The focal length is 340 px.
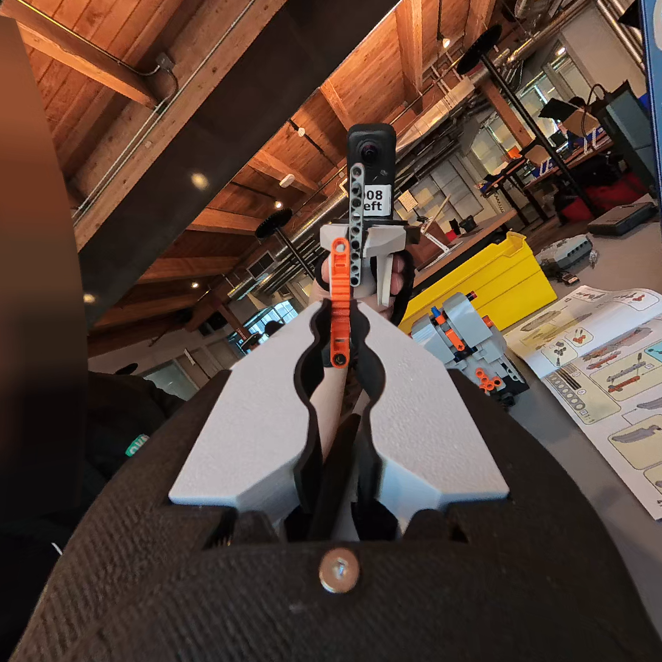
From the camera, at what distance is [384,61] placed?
4957 millimetres

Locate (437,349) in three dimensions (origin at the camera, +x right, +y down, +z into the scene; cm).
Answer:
(10.5, 1.8, 32.9)

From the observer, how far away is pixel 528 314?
49.7cm

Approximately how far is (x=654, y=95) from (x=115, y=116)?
3964mm

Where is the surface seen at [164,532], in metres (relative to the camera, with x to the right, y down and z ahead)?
(-0.028, 0.035, 0.060)

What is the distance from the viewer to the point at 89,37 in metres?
2.487

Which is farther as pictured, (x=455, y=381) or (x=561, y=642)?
(x=455, y=381)

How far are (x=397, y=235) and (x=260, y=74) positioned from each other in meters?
3.433

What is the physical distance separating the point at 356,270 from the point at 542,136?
3295 millimetres

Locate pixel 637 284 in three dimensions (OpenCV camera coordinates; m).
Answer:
(0.338, -0.050, 0.360)

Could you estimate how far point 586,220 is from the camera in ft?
12.471

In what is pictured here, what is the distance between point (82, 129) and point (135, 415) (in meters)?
3.721

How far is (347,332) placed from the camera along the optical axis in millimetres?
139

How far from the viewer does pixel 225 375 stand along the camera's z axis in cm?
9.5

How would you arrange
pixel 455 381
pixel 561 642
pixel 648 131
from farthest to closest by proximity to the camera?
pixel 648 131 → pixel 455 381 → pixel 561 642

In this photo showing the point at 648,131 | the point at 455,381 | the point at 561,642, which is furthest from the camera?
the point at 648,131

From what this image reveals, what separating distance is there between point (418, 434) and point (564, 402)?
0.257 metres

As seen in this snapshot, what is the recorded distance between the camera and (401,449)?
0.072m

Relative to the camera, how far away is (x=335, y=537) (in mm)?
336

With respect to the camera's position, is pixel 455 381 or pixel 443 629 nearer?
pixel 443 629

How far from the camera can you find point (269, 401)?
0.086 m

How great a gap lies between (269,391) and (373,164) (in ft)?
0.943
